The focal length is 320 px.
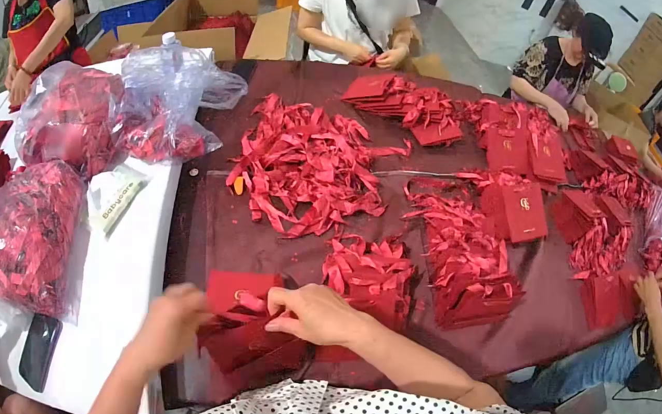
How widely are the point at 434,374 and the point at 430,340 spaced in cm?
27.2

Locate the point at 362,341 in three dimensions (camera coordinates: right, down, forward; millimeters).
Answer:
(33, 153, 338)

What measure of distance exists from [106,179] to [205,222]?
24.6cm

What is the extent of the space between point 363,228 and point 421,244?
0.132 meters

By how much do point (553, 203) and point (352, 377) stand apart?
71.4 centimetres

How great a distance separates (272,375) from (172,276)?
0.901 feet

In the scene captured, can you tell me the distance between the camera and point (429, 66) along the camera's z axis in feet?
6.580

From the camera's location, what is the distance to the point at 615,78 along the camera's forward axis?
7.415 feet

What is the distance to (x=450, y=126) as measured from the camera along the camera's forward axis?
33.72 inches

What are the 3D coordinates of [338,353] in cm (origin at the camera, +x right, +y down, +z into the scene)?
(0.9, 27.0, 54.7)

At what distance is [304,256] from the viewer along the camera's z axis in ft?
2.112

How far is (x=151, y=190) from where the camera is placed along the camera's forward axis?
0.576 m

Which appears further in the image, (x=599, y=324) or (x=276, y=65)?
(x=276, y=65)

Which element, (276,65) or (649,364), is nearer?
(649,364)

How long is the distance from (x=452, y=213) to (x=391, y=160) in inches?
9.02

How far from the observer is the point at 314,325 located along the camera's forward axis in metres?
0.349

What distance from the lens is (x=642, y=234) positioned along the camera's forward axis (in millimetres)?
861

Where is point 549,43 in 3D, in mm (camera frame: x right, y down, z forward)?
(968, -775, 1066)

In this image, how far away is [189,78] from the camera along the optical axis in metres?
0.617

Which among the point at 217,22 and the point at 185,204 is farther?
the point at 217,22

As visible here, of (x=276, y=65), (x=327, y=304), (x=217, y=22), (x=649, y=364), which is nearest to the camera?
(x=327, y=304)

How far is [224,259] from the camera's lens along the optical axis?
0.599 m

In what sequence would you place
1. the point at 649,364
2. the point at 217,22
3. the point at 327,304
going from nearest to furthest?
the point at 327,304 < the point at 649,364 < the point at 217,22
